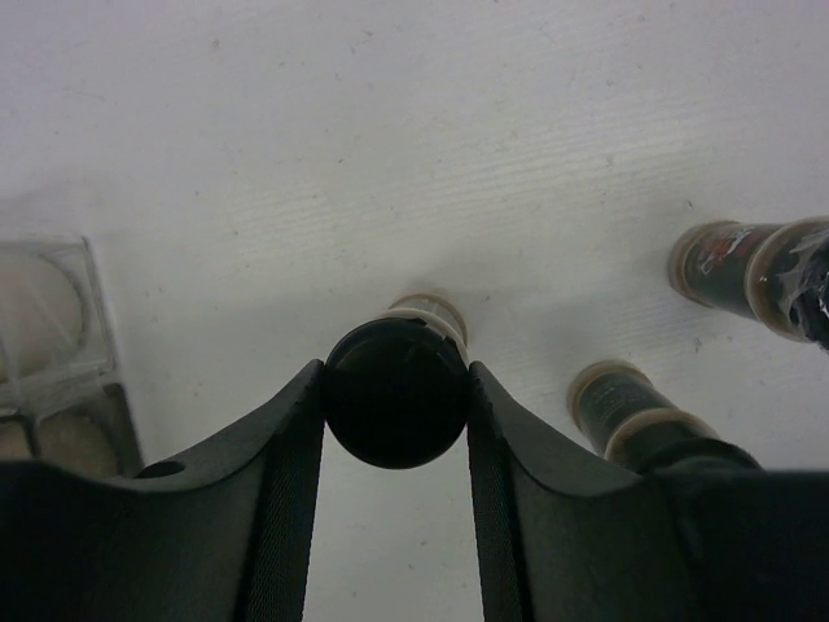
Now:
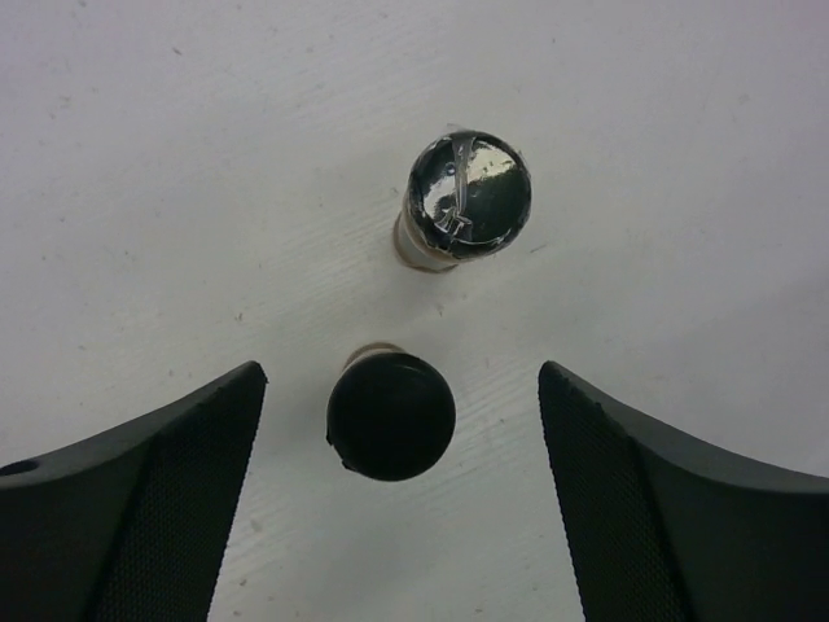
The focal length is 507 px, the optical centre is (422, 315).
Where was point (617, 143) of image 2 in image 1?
out of view
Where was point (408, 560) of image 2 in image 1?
hidden
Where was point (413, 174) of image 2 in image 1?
[827, 254]
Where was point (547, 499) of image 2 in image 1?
hidden
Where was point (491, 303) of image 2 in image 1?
[758, 354]
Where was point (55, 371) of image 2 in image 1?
[303, 305]
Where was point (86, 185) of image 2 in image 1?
[369, 129]
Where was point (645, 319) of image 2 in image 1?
out of view
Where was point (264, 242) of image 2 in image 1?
[532, 229]
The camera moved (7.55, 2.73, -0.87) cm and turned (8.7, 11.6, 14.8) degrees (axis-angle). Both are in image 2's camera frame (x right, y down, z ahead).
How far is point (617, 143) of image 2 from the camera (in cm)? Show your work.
Same point in image 1: out of view, so can't triangulate
Estimated depth: about 27.5 cm
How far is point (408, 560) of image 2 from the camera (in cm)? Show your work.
Same point in image 1: hidden, so can't triangulate
Estimated depth: about 26.2 cm
